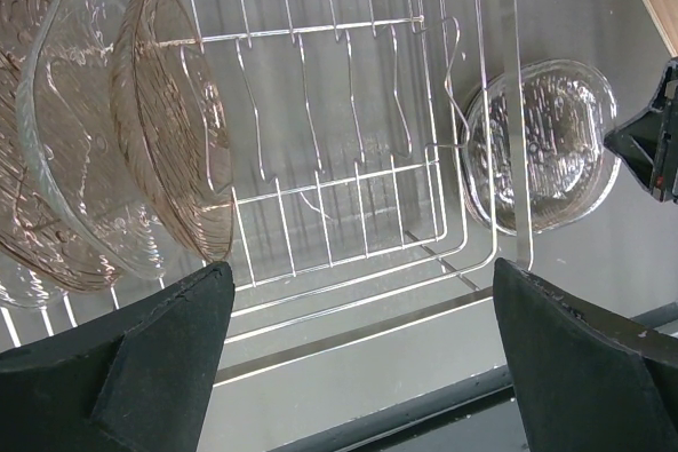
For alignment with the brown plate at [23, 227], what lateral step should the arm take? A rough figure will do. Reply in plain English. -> 0.16 m to the left or so.
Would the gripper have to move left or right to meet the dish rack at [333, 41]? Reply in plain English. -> That's left.
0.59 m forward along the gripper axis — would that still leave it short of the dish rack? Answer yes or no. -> No
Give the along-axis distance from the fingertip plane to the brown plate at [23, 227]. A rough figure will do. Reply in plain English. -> It's 0.05 m.
